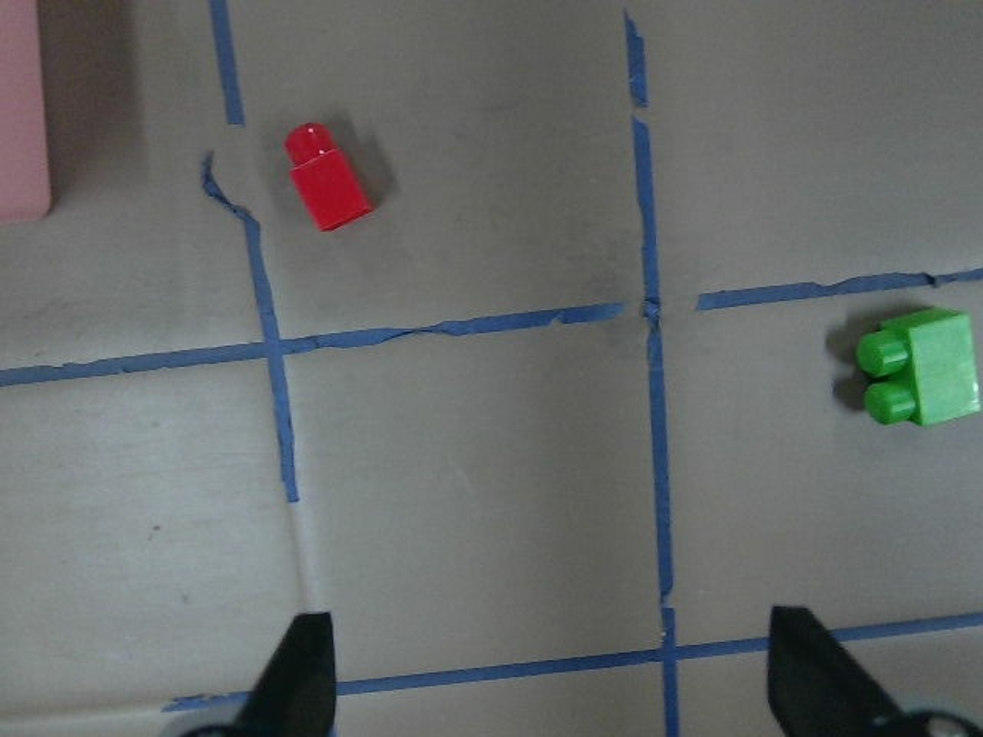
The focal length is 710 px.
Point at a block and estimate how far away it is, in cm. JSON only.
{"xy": [919, 360], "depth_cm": 42.2}
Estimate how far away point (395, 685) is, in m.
0.49
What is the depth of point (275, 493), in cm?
46.3
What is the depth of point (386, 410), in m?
0.45
